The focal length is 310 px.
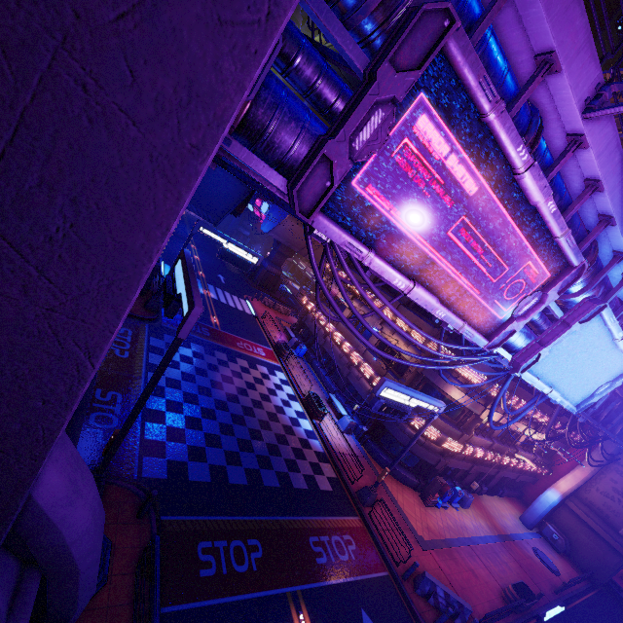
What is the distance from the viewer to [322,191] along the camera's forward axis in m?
4.68

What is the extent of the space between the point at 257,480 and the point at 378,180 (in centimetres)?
1436

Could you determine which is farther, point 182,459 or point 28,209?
point 182,459

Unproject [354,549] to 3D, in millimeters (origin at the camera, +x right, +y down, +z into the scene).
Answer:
(2010, 11043, 14453)

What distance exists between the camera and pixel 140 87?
2506 millimetres

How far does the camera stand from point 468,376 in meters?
19.8

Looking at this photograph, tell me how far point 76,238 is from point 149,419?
13.5 m

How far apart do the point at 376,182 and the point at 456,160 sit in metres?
1.42

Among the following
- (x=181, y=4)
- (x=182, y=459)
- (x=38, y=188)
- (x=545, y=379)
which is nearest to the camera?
(x=181, y=4)

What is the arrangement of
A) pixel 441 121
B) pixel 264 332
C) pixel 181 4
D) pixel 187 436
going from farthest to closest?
pixel 264 332, pixel 187 436, pixel 441 121, pixel 181 4

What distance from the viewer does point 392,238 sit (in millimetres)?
5648

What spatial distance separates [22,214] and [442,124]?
524cm

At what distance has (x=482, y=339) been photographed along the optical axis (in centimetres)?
815

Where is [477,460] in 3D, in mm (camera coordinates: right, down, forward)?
(13170, 11857, 24719)

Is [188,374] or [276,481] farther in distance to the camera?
[188,374]

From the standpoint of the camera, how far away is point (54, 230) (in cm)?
271

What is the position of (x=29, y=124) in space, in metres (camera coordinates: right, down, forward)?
(-2.13, -1.42, 2.36)

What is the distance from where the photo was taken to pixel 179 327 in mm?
8414

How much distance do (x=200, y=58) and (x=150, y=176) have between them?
1045 mm

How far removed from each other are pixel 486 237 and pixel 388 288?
2225cm

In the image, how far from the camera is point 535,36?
5.11 m

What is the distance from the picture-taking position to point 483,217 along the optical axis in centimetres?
596

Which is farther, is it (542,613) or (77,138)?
(542,613)
